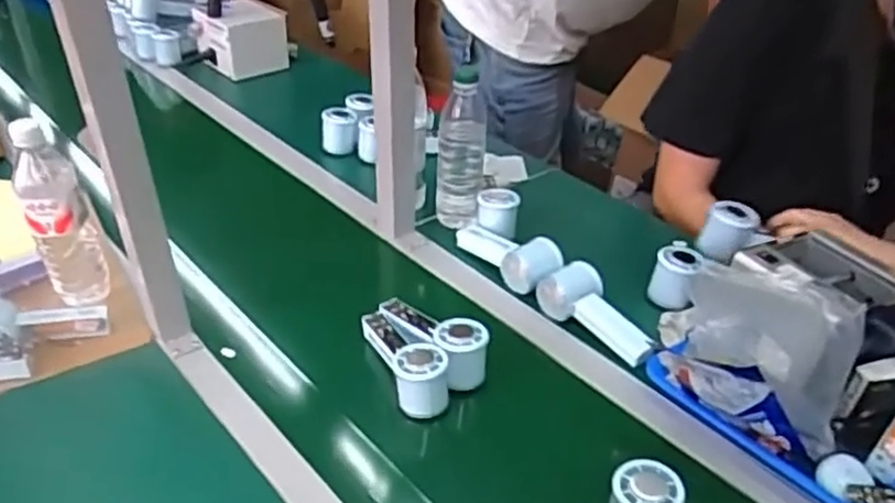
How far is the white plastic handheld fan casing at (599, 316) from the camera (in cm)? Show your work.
Opposite edges: (556, 270), (635, 367)
Actual span ≈ 14.6 cm
Span in the image = √((635 − 556)² + (367 − 270)²) = 125 px
Focal length ≈ 740 px
Distance = focal length × actual span / span in the image = 740 × 14.6 / 125 = 86.4 cm
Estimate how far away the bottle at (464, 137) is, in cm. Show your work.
Opposite edges: (465, 65), (458, 229)
Actual span ≈ 21.9 cm
Span in the image = √((465 − 458)² + (229 − 65)²) = 164 px
Distance = focal length × actual span / span in the image = 740 × 21.9 / 164 = 98.8 cm
